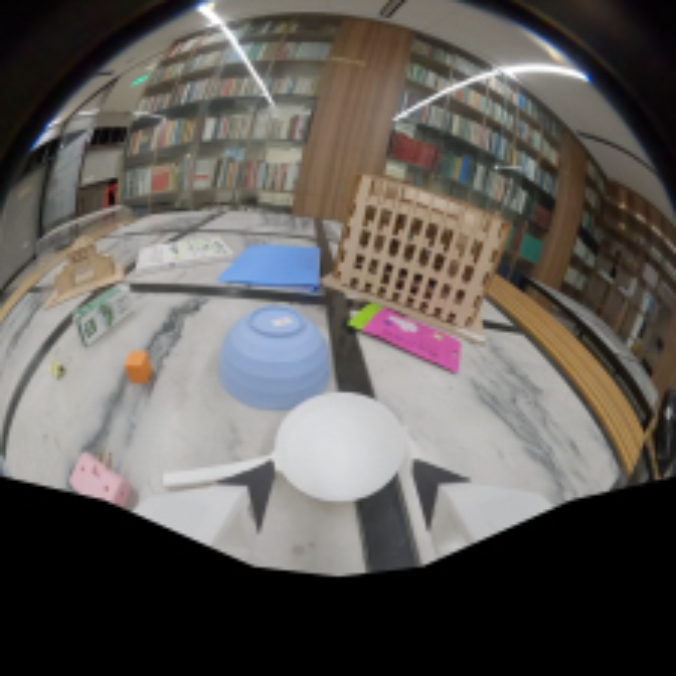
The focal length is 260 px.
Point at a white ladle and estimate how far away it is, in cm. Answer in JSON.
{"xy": [336, 445], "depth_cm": 22.7}
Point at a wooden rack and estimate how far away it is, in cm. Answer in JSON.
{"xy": [417, 251], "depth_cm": 49.9}
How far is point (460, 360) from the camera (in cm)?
44.2
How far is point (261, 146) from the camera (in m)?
1.823
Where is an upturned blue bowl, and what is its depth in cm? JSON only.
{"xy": [279, 357], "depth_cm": 27.1}
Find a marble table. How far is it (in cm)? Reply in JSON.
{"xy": [499, 408], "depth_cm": 34.5}
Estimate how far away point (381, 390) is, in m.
0.342
